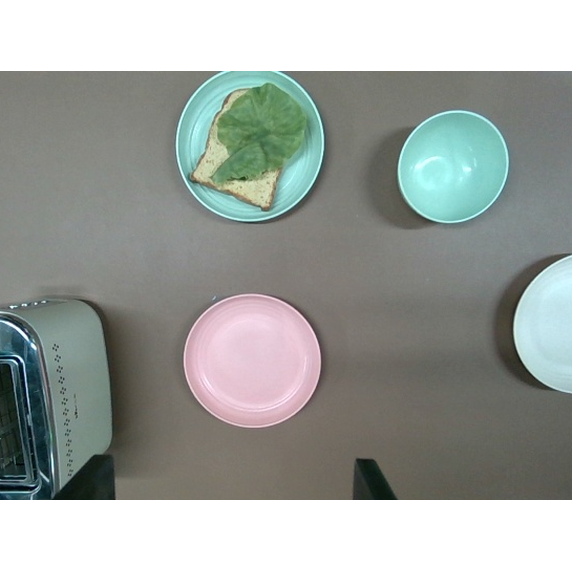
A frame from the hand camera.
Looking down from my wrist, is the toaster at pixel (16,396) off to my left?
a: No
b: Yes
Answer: b
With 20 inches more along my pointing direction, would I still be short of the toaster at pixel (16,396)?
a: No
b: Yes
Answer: a
